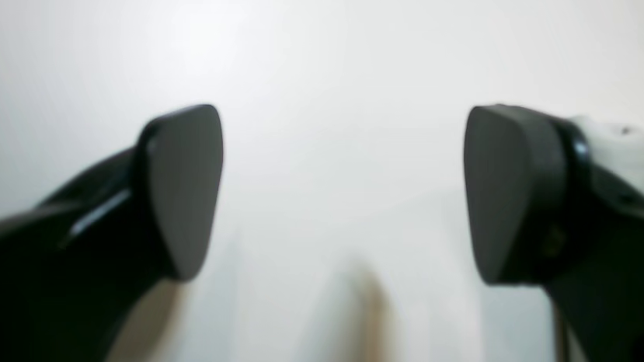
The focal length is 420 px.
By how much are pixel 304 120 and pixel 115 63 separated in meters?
0.064

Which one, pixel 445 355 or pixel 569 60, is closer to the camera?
pixel 445 355

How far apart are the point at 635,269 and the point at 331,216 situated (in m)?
0.100

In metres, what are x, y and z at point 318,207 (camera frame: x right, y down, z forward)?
(-0.001, 0.009, 0.150)

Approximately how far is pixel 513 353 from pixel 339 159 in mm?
103

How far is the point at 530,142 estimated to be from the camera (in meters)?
0.070

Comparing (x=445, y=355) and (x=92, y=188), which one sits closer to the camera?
(x=92, y=188)

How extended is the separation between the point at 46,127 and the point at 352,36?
0.113 m

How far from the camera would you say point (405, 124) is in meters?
0.173

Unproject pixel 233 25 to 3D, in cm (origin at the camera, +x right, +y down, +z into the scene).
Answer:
(-3.2, -5.7, 15.4)

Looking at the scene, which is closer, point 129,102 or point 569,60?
point 129,102

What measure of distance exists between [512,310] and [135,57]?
170mm

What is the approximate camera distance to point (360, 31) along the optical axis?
17.6cm

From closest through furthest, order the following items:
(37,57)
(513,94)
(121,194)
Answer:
1. (121,194)
2. (37,57)
3. (513,94)

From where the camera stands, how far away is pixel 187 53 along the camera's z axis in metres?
0.145

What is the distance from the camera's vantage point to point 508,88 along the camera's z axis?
0.203 meters

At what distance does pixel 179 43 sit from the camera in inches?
5.71

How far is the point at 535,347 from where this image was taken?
170 mm

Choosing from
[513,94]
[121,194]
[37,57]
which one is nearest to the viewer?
[121,194]

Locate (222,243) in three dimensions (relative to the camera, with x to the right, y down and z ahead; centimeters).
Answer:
(-3.1, 1.9, 13.6)

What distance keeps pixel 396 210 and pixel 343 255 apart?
28 mm

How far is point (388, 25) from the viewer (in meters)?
0.182

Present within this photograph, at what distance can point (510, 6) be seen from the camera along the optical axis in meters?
0.219
